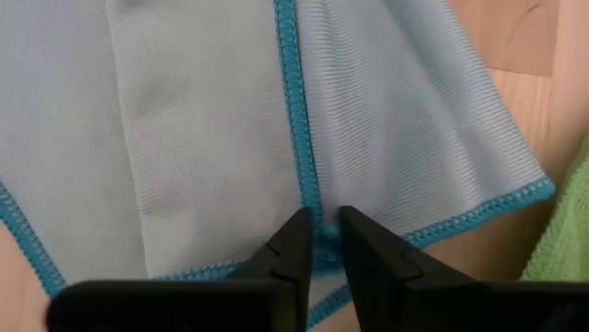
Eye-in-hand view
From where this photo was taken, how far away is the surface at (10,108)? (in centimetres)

About 10.6 cm

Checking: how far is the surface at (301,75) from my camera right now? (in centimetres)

About 10.6 cm

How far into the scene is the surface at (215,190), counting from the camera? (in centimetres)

About 10.5 cm

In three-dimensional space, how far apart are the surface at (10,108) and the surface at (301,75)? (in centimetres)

About 10.5 cm

